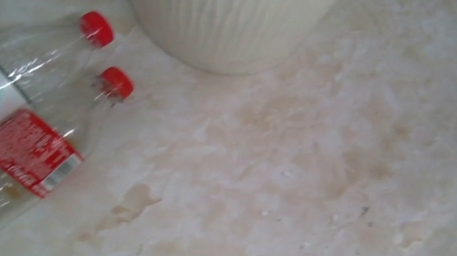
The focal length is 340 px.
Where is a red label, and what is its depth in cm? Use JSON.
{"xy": [33, 152], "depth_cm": 25.7}
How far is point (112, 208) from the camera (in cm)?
31.7
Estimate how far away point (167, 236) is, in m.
0.323
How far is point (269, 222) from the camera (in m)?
0.355
